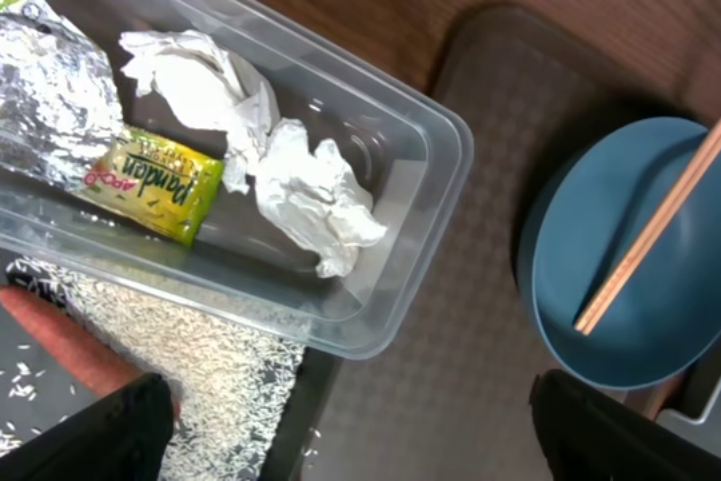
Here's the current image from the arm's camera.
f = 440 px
- Up/down to aim the fingers at the napkins at (253, 147) (camera frame): Up.
- fingertip plane to the napkins at (253, 147): 17.6 cm.
- Aim at the foil wrapper at (52, 108) image vertical direction: Up.
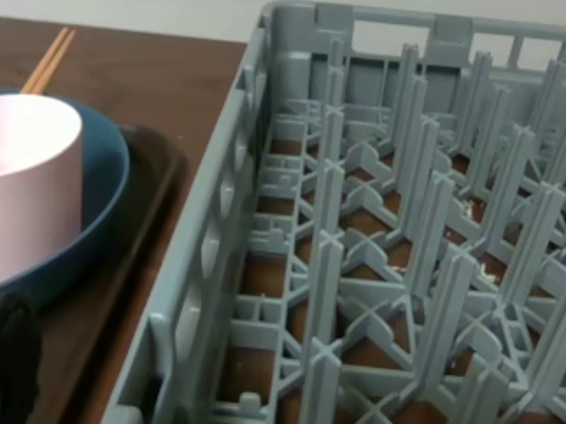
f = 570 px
- fingertip plane to the large round blue plate at (106, 174): 23.3 cm.
